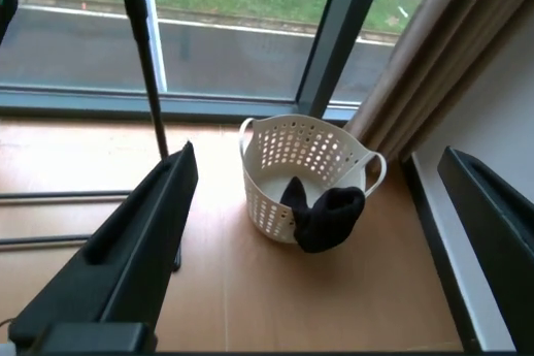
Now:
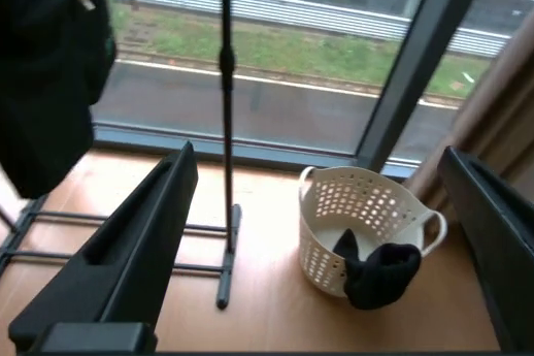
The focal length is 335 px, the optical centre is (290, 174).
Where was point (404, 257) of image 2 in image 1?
[349, 200]
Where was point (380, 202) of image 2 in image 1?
[323, 148]
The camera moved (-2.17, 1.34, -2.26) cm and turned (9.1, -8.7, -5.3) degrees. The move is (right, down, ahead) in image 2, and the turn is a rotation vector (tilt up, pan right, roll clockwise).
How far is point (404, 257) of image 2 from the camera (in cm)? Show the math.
In image 1: (349, 200)
Lens distortion: small
With the camera's turn undone = (349, 200) rotated by (-9.1, 8.7, 5.3) degrees = (400, 265)
Shift in y = 265 - 257 = 8 px, too small to triangulate
Depth ≈ 97.2 cm
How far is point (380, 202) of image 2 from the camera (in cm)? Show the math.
In image 1: (323, 148)
Lens distortion: small
With the camera's turn undone = (323, 148) rotated by (-9.1, 8.7, 5.3) degrees = (375, 207)
Shift in x = 375 - 380 = -5 px, too small to triangulate
Depth ≈ 116.0 cm
